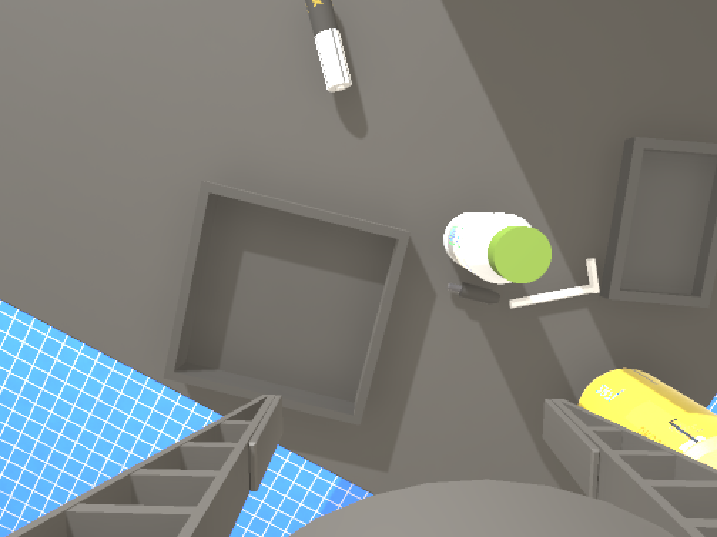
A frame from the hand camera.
Find the depth of the hex key @ (563,292).
[A] 0.335 m
[B] 0.702 m
[C] 1.474 m
[D] 3.092 m

A

Tell me the distance between the camera and the bottle @ (498,247).
[A] 0.224 m
[B] 0.896 m
[C] 0.564 m
[D] 0.355 m

A

From the viewpoint of this shot, is the can @ (686,428) under 0.1 m away?
[A] No
[B] Yes

A

What's the distance to the plug @ (475,292) from the camera position?
[A] 0.330 m
[B] 0.681 m

A

Distance of the battery @ (328,40) from the lens?
[A] 0.618 m
[B] 0.301 m
[C] 2.597 m
[D] 1.267 m

B

Say the depth of pixel (506,430).
[A] 0.586 m
[B] 1.569 m
[C] 0.358 m
[D] 0.959 m

C

By how much does the camera's distance to pixel (141,395) exceed its distance to pixel (620,420)?
[A] 1.988 m
[B] 1.012 m
[C] 0.722 m
[D] 1.418 m

B

Can you tell me whether pixel (304,492) or pixel (52,70) is closer to the camera?
[A] pixel (52,70)
[B] pixel (304,492)

A

